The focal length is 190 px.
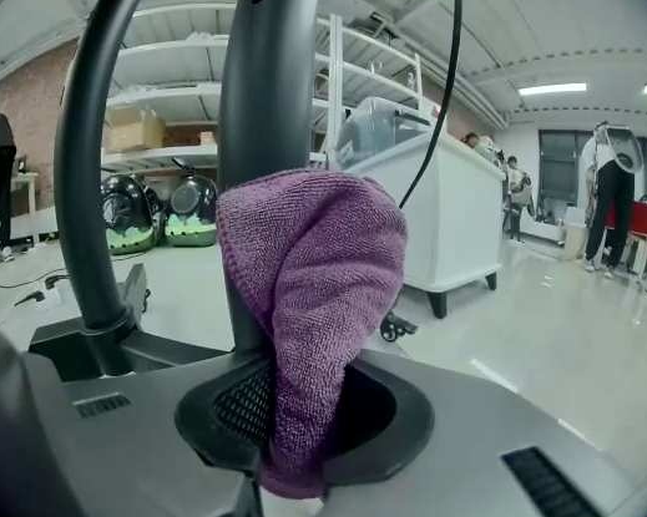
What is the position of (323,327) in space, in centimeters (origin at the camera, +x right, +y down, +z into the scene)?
(0.0, 2.9, 7.7)

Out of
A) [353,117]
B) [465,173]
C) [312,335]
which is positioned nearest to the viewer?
[312,335]

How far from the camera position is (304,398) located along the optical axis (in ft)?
0.237

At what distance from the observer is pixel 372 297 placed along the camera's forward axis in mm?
87

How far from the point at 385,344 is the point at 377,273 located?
0.319 meters

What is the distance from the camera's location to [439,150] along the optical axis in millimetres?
351

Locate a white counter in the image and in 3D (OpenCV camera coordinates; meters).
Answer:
[441, 218], at (0.264, -0.086, 0.379)

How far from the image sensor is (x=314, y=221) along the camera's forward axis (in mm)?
91

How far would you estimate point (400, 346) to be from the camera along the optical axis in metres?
0.341

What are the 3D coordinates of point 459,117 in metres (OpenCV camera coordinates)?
(2.585, -2.575, 2.595)

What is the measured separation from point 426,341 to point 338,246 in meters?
0.380

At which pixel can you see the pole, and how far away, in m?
(272, 80), 0.072 m

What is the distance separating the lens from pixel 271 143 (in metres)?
0.085

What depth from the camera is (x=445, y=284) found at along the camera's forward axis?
39.9cm

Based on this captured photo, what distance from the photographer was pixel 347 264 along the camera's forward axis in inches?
3.46

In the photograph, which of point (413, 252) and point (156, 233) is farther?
point (156, 233)

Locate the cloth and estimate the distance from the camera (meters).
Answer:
(317, 304), 0.082 meters

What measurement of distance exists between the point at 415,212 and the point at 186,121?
2050mm

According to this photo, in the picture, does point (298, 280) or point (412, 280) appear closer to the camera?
point (298, 280)

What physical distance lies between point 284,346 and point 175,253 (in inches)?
39.83
